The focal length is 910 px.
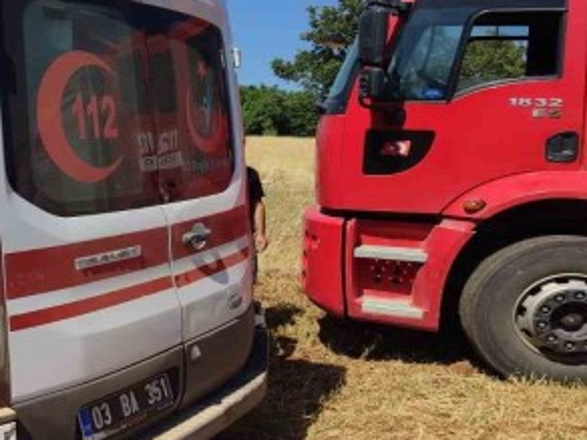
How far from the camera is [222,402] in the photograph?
147 inches

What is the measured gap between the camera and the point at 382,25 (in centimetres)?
524

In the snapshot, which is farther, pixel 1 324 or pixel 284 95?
pixel 284 95

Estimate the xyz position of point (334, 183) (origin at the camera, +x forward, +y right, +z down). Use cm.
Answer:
(565, 24, -23)

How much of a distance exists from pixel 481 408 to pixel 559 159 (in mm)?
1486

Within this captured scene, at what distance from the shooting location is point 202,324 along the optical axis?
11.9 ft

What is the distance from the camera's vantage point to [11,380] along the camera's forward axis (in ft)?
8.85

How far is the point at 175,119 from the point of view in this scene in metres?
3.55

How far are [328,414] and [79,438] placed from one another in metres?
2.26

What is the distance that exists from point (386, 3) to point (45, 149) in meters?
3.10

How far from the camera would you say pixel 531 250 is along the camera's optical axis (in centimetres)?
548

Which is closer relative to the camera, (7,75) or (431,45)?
(7,75)

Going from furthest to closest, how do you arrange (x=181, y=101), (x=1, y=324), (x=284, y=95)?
(x=284, y=95), (x=181, y=101), (x=1, y=324)

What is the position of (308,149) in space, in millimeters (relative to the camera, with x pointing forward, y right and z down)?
(34962, 523, -2725)

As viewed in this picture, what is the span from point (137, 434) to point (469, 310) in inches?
109

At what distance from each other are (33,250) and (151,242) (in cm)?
65

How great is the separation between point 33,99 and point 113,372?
0.97 metres

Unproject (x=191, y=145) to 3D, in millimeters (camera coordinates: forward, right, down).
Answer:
(3692, -420, -307)

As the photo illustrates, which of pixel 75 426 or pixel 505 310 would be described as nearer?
pixel 75 426

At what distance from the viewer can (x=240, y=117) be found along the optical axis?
14.2 ft

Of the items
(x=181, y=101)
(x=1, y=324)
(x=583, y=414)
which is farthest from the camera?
(x=583, y=414)

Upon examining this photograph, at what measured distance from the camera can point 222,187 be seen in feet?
13.0

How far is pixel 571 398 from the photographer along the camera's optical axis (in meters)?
5.28
